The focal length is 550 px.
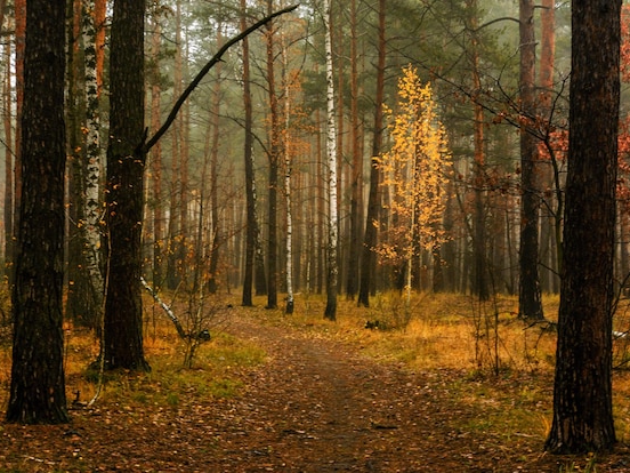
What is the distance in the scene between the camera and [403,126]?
18166 millimetres

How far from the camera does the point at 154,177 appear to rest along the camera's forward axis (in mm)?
17457

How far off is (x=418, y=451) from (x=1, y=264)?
61.6 ft

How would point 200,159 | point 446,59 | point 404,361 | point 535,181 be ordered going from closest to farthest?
1. point 404,361
2. point 535,181
3. point 446,59
4. point 200,159

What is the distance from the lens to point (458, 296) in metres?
23.6

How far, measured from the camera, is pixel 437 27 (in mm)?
25283

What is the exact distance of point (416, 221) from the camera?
65.9 ft

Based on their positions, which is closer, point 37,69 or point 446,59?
point 37,69

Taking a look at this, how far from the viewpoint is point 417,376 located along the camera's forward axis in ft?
31.0

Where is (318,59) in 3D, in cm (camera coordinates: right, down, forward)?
(18, -827, 2564)

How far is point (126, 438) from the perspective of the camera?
5570 mm

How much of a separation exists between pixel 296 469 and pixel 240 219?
36308 mm

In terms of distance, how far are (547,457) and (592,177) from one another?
103 inches

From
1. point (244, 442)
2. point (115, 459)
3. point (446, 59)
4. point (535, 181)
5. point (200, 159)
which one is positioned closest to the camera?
point (115, 459)

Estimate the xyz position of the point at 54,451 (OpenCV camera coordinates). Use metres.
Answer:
(-2.28, 1.88, 4.77)

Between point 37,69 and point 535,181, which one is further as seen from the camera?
point 535,181

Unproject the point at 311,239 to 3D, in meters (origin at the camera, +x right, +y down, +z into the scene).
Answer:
(-0.24, 0.17, 32.47)

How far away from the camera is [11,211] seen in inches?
764

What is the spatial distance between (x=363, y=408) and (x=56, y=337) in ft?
13.8

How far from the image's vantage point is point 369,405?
789 centimetres

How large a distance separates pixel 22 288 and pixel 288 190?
13.0m

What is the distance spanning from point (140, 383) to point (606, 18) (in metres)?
6.90

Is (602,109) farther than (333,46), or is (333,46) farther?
(333,46)
